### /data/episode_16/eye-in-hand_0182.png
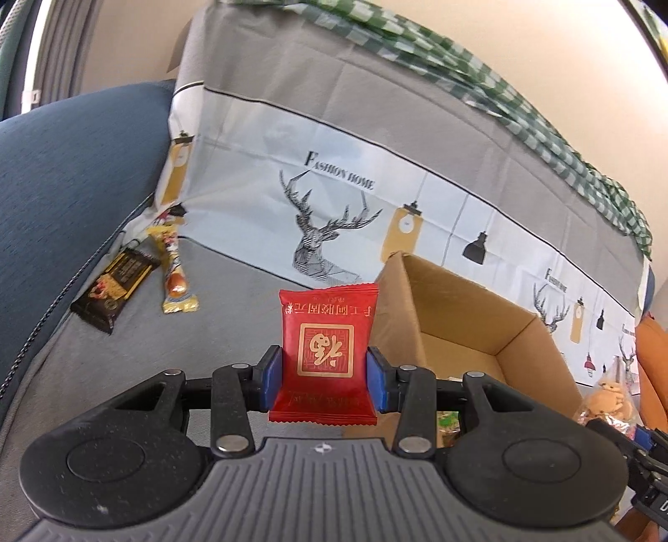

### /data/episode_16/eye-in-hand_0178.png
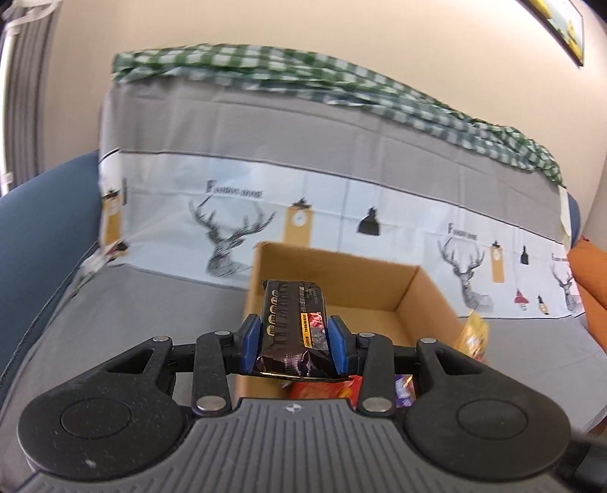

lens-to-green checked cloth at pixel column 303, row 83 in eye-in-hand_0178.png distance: 55 cm
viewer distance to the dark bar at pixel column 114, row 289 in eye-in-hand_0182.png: 28 cm
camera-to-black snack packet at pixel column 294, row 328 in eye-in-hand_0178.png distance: 14 cm
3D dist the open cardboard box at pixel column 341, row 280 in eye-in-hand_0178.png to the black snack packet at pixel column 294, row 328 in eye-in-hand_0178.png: 33 cm
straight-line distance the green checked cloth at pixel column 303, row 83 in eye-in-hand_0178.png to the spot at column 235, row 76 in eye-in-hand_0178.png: 15 cm
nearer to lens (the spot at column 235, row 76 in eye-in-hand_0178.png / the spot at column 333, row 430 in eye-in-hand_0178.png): The spot at column 333, row 430 in eye-in-hand_0178.png
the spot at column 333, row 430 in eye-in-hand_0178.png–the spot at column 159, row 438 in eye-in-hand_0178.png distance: 4 cm
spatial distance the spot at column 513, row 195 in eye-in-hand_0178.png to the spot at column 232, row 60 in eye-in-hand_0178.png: 92 cm
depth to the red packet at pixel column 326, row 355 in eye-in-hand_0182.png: 15 cm
